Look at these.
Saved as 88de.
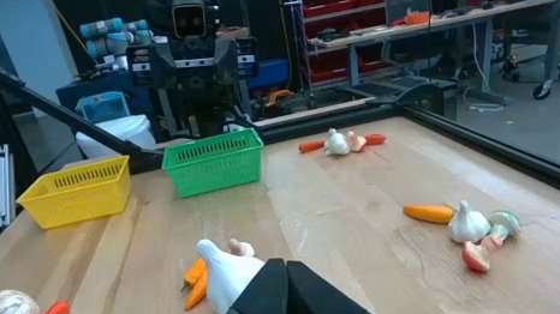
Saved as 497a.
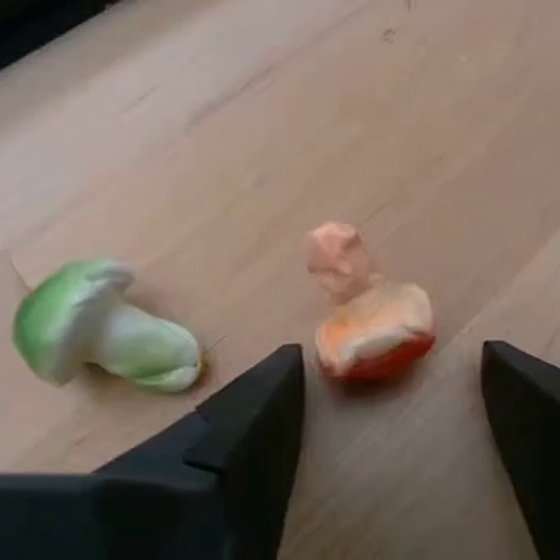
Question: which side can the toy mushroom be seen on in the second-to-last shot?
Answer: right

